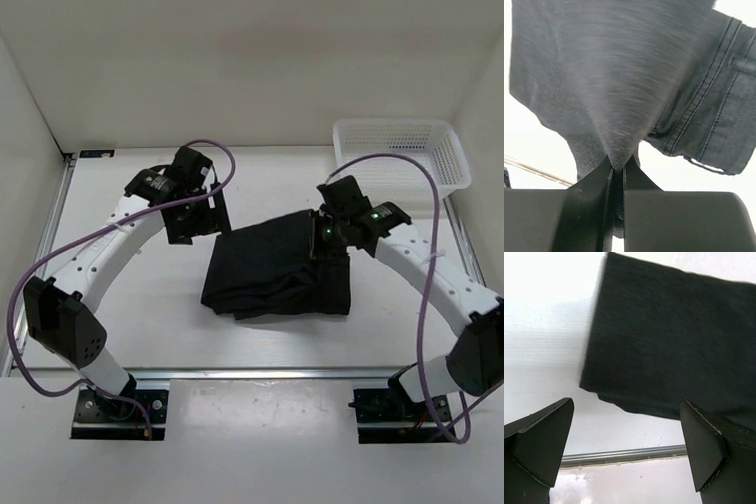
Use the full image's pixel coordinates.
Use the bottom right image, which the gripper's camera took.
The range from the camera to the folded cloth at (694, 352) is 32.9 cm.
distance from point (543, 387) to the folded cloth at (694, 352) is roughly 24.7 cm
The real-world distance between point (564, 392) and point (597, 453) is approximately 15.1 cm.
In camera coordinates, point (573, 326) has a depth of 29.8 cm.
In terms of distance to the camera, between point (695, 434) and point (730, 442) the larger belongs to point (695, 434).
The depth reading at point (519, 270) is 25.6 cm.
